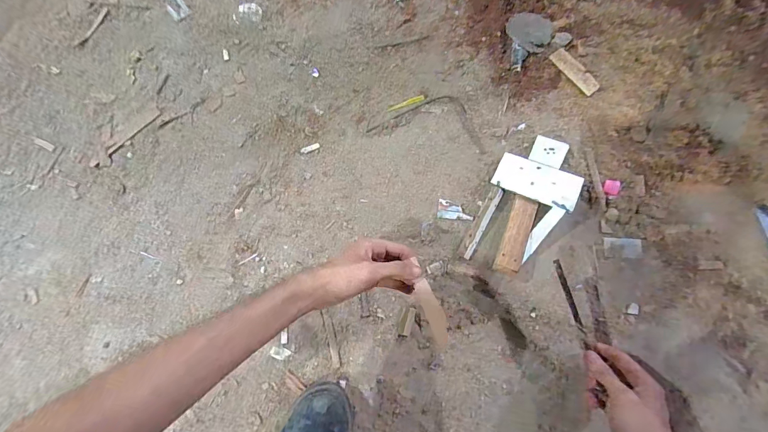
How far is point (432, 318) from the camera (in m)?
0.409
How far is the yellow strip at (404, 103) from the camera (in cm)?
62.0
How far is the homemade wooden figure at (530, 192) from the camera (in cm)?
54.8
